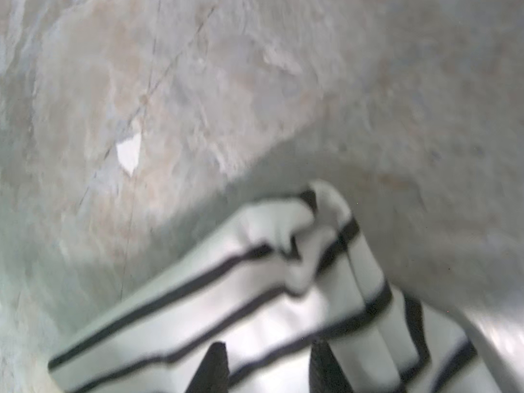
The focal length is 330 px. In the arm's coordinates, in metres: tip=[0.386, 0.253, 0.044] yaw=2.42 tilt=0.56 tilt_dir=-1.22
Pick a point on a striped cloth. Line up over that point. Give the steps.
Striped cloth: at (281, 283)
Spot straight below the gripper: (294, 313)
Offset right in the image ≈ -0.006 m
Offset up in the image ≈ 0.010 m
Image right, in the arm's axes = (cos(yaw), sin(yaw)) = (cos(2.42), sin(2.42)) = (-0.751, 0.661)
Image up, in the arm's axes = (-sin(yaw), cos(yaw)) = (-0.661, -0.751)
Move = offset right × image right + offset up × image up = -0.006 × (-0.751, 0.661) + 0.010 × (-0.661, -0.751) = (-0.002, -0.011) m
Goal = tip + move = (0.386, 0.253) + (-0.002, -0.011) = (0.384, 0.242) m
Length of the move = √((-0.002)² + (-0.011)²) = 0.011 m
Lined up to begin with (within 0.02 m)? 0.011 < 0.02, so yes
